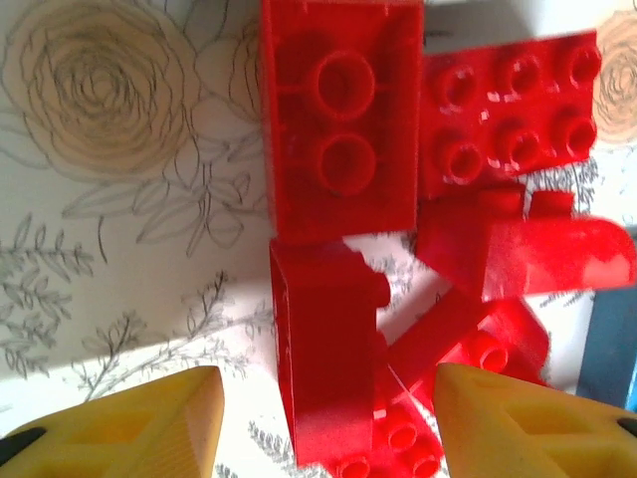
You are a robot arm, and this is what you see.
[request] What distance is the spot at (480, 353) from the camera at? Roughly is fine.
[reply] 11 cm
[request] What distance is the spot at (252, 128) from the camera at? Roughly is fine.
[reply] 10 cm
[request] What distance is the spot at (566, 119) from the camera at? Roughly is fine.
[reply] 10 cm
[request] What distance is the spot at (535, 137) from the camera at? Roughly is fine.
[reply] 9 cm
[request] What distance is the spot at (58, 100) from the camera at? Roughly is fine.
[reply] 9 cm
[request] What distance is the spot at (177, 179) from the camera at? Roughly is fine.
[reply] 10 cm
